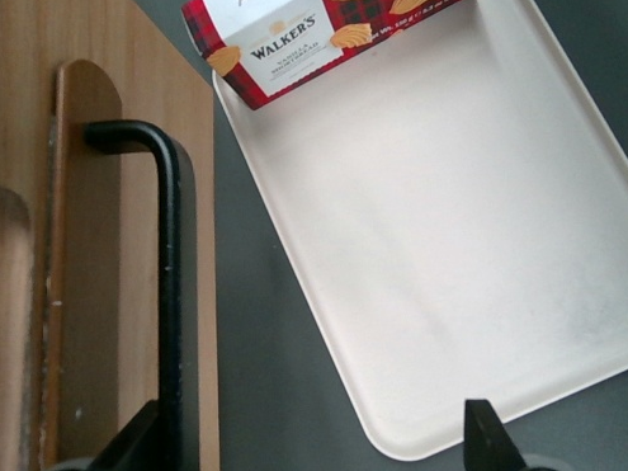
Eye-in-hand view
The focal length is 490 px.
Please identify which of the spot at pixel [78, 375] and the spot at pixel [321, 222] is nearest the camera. spot at pixel [78, 375]
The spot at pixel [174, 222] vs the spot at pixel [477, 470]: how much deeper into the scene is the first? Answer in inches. 1.1
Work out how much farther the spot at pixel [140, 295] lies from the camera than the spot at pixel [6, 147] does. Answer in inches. 1.9
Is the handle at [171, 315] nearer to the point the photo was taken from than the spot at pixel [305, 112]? Yes
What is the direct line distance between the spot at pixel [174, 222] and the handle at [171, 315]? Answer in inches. 1.1
